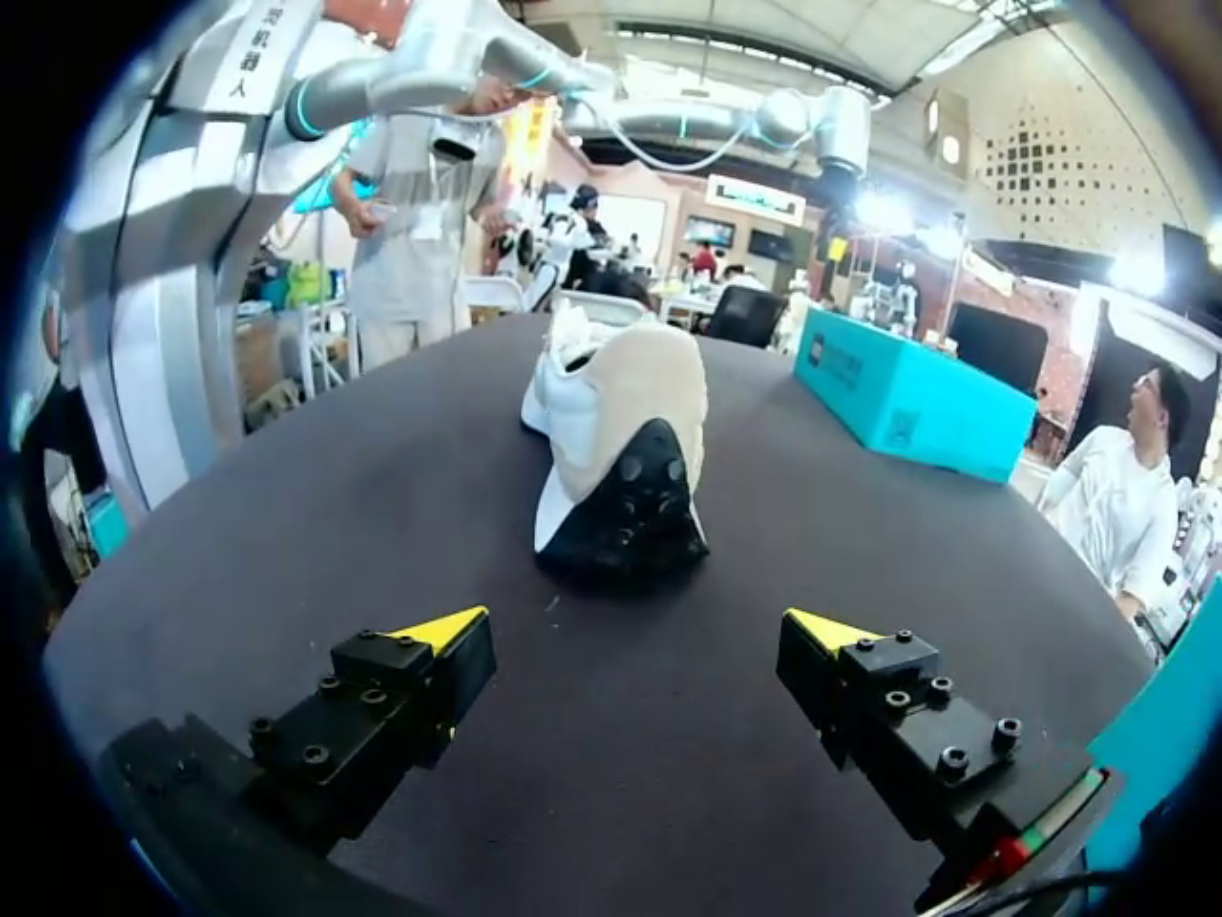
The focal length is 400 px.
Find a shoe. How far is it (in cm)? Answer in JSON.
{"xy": [617, 396], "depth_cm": 16.5}
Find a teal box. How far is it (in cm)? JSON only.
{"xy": [919, 405], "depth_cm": 39.4}
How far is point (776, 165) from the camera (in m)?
4.715
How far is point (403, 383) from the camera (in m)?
0.408
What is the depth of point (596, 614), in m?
0.178
